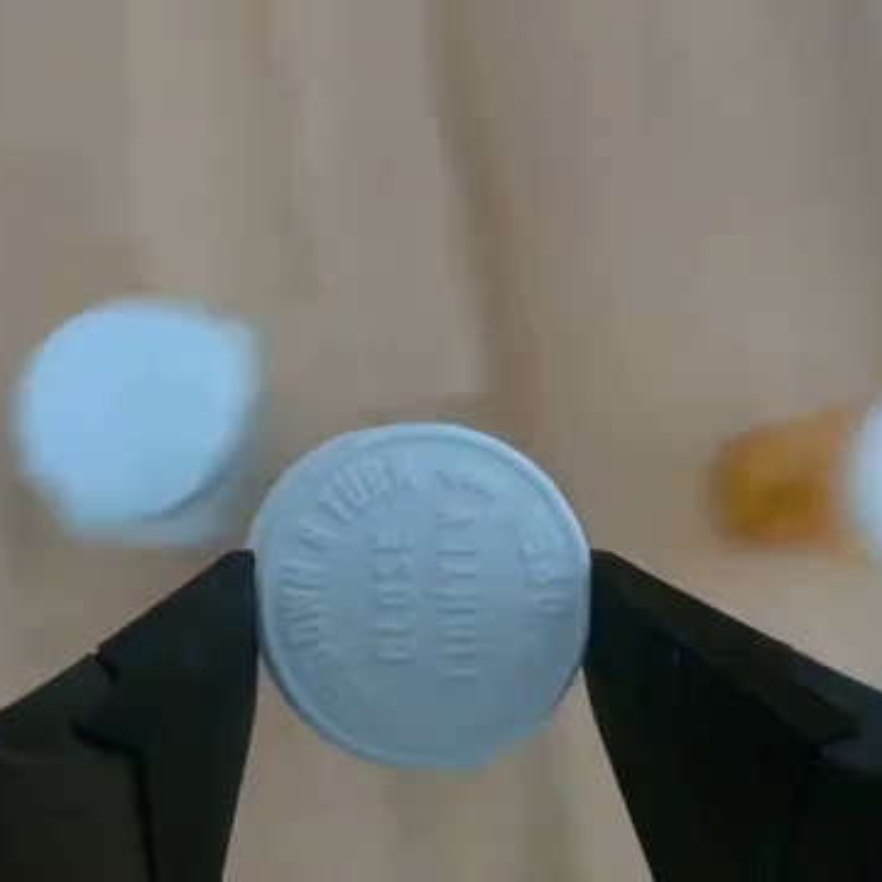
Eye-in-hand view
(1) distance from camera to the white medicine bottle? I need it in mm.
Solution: Looks like 94 millimeters.
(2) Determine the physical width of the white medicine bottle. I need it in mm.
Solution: Probably around 40 millimeters.
